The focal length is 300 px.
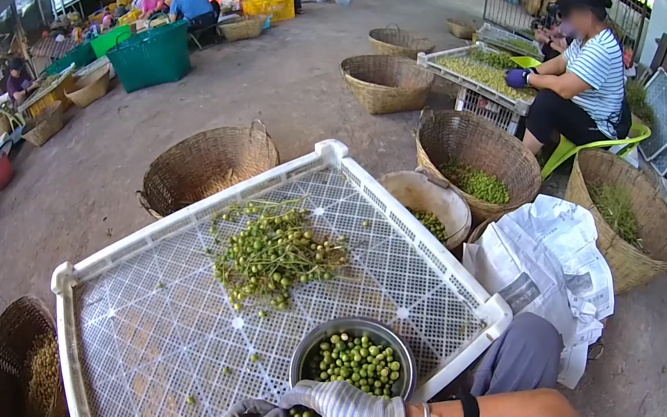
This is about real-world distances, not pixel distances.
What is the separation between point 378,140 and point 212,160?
790 mm

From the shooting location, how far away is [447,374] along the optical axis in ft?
1.309

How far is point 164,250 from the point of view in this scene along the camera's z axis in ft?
1.974

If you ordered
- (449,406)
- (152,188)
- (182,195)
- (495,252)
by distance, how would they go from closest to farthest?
(449,406)
(495,252)
(152,188)
(182,195)

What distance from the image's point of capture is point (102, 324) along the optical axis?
462 millimetres

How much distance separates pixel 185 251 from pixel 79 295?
31.1 cm

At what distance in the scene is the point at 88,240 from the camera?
3.330 ft

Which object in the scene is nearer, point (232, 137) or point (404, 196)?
point (404, 196)

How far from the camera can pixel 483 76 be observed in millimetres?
1311

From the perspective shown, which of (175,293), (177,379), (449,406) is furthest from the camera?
(175,293)

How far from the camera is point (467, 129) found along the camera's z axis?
1.257 m

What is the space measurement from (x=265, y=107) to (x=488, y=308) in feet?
5.396

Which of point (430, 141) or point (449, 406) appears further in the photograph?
point (430, 141)

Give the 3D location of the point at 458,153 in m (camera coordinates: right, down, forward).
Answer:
(0.586, -0.259, 1.304)

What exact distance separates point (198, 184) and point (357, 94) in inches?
37.52

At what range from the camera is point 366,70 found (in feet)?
6.029

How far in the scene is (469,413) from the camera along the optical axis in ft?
0.938

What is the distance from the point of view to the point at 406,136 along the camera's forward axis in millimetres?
1505

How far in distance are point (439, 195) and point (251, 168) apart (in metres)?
0.763

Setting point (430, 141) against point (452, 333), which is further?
point (430, 141)

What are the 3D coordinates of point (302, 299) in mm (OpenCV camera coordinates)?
(-57, 168, 538)

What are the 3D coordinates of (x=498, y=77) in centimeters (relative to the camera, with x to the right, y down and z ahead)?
(90.9, -73.2, 135.8)

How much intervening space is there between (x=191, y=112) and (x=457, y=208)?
168.4cm
